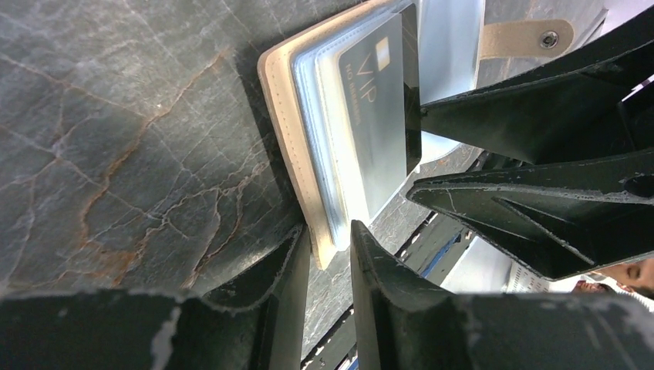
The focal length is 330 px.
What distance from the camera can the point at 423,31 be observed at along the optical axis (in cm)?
15.2

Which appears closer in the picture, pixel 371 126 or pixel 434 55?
pixel 371 126

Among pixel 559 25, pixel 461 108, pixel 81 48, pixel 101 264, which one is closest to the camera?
pixel 81 48

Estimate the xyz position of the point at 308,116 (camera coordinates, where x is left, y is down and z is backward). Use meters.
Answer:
(0.008, -0.024, -0.114)

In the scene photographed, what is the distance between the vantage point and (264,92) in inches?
4.18

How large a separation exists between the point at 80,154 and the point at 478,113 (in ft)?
0.533

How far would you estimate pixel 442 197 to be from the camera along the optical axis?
0.144 m

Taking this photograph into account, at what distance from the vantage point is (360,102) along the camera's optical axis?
131 mm

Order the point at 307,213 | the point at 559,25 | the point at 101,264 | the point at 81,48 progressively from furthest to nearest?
the point at 559,25 > the point at 307,213 > the point at 101,264 > the point at 81,48

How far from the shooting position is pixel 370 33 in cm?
12.3

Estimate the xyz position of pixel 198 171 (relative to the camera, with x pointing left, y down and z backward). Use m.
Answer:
(0.042, -0.005, -0.104)

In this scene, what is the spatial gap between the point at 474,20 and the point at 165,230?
188 mm

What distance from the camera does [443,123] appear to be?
6.93 inches

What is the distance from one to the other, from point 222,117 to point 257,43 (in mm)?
25

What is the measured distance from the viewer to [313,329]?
19.5 cm

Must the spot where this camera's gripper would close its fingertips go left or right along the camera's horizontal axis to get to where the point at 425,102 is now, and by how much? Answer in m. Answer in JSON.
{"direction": "right", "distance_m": 0.051}

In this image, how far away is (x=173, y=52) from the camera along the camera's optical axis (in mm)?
86

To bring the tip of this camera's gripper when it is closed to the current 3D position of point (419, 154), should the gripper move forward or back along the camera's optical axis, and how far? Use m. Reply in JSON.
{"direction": "forward", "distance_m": 0.038}

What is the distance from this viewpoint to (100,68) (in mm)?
77

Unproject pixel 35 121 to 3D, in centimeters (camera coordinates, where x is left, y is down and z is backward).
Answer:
(6.4, -1.4, -7.2)

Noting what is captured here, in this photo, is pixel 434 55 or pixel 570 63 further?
pixel 434 55

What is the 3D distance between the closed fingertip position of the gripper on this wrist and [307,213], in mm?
15

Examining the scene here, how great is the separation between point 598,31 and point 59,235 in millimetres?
690

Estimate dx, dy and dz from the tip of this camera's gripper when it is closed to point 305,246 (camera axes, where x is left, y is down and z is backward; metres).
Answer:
(0.009, 0.005, 0.019)

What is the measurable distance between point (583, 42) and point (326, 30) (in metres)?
0.511

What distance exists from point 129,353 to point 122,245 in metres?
0.077
